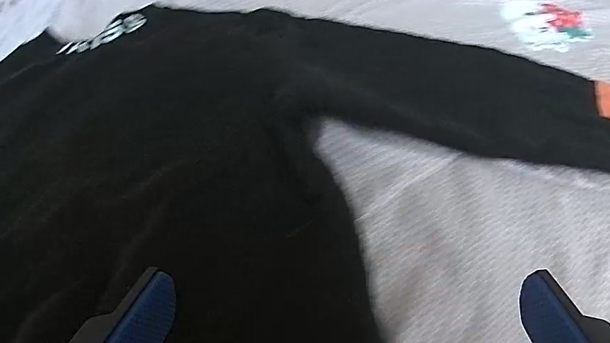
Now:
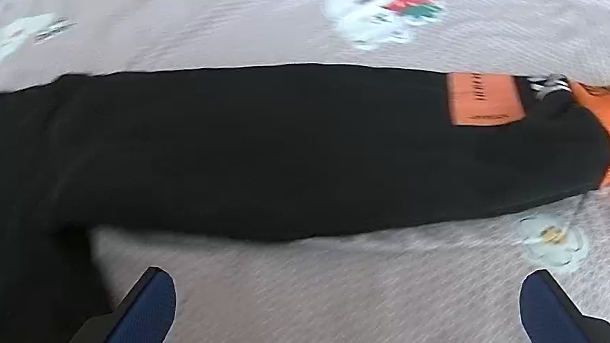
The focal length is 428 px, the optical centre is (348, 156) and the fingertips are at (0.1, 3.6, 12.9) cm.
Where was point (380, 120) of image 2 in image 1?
[548, 100]
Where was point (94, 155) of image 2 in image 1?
[321, 70]
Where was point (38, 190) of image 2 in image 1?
[265, 84]
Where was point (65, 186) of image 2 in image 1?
[295, 87]
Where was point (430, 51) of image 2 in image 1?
[580, 62]
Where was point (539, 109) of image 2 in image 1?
out of view
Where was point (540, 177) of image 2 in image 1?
out of view
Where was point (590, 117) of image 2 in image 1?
out of view
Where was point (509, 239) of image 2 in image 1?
out of view
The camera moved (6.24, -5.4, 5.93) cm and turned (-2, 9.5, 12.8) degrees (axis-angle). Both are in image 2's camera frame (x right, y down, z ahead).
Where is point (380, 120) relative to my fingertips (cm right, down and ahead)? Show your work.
In image 1: (548, 100)
Lens distortion: too large to triangulate
Depth ≈ 22.9 cm
Right of the camera = (x - centre x) * depth / focal length = (380 - 348) * 22.9 / 428 = 1.7 cm
Down from the camera = (y - centre y) * depth / focal length = (120 - 156) * 22.9 / 428 = -1.9 cm
From the fingertips = (right, down, depth) - fingertips = (1.7, -1.9, 22.9) - (0.1, 3.6, 12.9) = (1.6, -5.5, 10.0) cm
Would the fingertips close on that exact spot? no
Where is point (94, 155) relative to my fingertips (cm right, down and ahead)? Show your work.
In image 1: (321, 70)
Lens distortion: too large to triangulate
Depth ≈ 20.4 cm
Right of the camera ≈ -13.8 cm
Down from the camera ≈ 0.0 cm
From the fingertips = (right, down, depth) - fingertips = (-13.8, 0.0, 20.4) - (0.1, 3.6, 12.9) = (-13.9, -3.6, 7.5) cm
Would the fingertips close on that exact spot? no
